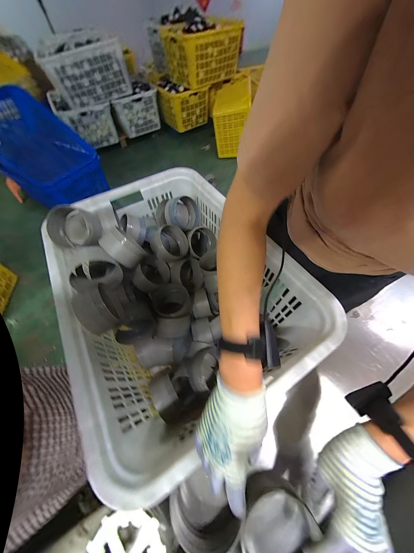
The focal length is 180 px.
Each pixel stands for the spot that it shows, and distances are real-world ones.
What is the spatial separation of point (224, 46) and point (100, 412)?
2963 mm

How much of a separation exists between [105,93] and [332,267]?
2854mm

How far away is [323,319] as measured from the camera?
0.436m

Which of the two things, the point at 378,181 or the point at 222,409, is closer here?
the point at 378,181

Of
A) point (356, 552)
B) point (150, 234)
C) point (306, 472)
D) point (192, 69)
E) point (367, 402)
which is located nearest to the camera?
point (356, 552)

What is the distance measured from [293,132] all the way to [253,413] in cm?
30.4

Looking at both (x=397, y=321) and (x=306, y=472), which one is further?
(x=397, y=321)

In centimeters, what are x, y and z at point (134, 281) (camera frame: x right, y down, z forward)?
(-26.8, 2.0, 66.2)

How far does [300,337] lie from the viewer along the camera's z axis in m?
0.542

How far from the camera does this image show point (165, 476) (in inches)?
11.20

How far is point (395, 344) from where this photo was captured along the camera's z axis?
49.8 cm

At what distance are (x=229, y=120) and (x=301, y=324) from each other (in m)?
2.159

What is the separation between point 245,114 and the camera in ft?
5.767

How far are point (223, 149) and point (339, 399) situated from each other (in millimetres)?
2387

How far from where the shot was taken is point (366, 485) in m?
0.255

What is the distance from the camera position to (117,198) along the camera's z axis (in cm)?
69.4

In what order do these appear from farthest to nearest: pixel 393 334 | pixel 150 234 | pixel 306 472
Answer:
pixel 150 234
pixel 393 334
pixel 306 472

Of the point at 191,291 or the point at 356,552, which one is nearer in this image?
the point at 356,552

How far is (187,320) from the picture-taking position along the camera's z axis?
0.649 meters

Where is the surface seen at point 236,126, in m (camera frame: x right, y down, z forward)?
(0.313, -1.586, 1.898)

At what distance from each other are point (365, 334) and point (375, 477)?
0.363 meters

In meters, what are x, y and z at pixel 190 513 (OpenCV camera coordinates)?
(-0.033, 0.470, 0.356)

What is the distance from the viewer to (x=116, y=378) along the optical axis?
1.537 ft
